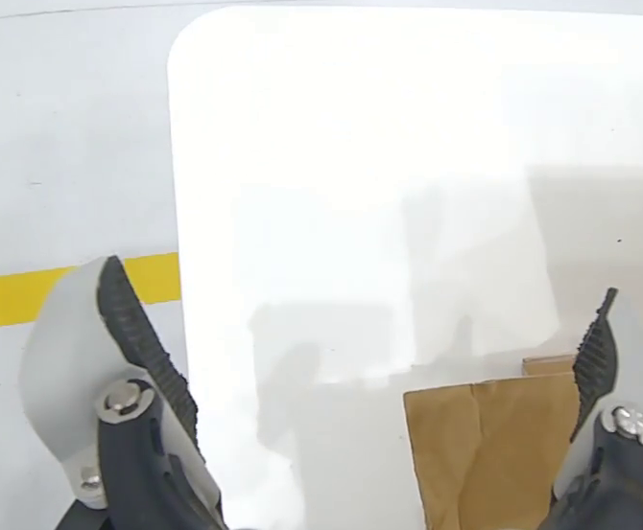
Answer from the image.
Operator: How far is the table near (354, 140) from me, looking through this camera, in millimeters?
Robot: Somewhere near 301 mm.
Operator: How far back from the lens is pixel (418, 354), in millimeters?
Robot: It's roughly 267 mm from the lens.
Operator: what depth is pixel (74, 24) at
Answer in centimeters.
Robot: Around 109.1 cm.
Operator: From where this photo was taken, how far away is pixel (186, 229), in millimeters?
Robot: It's roughly 276 mm from the lens.
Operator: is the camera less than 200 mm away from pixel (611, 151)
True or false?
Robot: False.
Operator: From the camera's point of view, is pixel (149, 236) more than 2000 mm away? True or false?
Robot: False.
